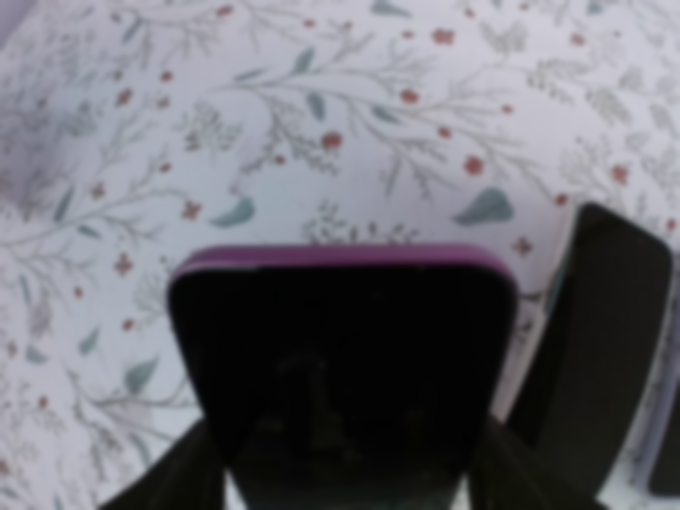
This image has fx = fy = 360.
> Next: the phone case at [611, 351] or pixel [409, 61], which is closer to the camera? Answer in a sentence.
In this photo, of the phone case at [611, 351] and pixel [409, 61], the one closer to the camera is the phone case at [611, 351].
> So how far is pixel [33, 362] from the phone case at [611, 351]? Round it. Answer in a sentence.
Going straight from pixel [33, 362] to the phone case at [611, 351] covers 35 centimetres.
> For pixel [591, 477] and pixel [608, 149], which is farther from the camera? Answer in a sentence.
Of pixel [591, 477] and pixel [608, 149], the camera is farther from pixel [608, 149].
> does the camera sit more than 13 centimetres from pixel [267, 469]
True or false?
false
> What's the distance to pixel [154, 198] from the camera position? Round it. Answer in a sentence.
The camera sees pixel [154, 198] at a depth of 20 centimetres.
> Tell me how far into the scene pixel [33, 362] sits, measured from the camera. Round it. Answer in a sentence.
From the viewpoint of this photo, pixel [33, 362] is 18 centimetres away.
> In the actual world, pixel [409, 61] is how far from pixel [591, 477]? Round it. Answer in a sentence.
The actual distance between pixel [409, 61] and pixel [591, 477] is close to 25 centimetres.
